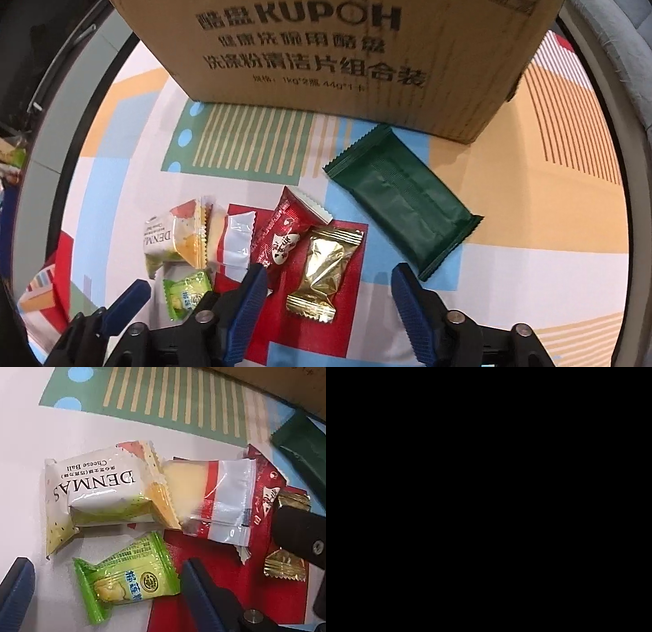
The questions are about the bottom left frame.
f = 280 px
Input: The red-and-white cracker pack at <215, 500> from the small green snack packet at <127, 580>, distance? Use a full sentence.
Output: Measured point to point, the red-and-white cracker pack at <215, 500> and the small green snack packet at <127, 580> are 5.4 cm apart.
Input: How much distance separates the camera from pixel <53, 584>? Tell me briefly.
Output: Measured from the camera, pixel <53, 584> is 12.0 cm away.
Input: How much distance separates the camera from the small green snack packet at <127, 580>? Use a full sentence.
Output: By my estimate, the small green snack packet at <127, 580> is 11.6 cm from the camera.
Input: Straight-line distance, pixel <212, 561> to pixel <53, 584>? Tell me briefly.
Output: Pixel <212, 561> and pixel <53, 584> are 8.1 cm apart.
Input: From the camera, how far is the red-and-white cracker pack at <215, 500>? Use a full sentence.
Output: From the lens, the red-and-white cracker pack at <215, 500> is about 12.9 cm away.
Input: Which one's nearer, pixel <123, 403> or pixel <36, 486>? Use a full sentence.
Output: From the camera's viewpoint, the closer of pixel <123, 403> and pixel <36, 486> is pixel <36, 486>.
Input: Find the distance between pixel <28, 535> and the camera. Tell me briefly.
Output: Pixel <28, 535> has a depth from the camera of 12.5 cm.
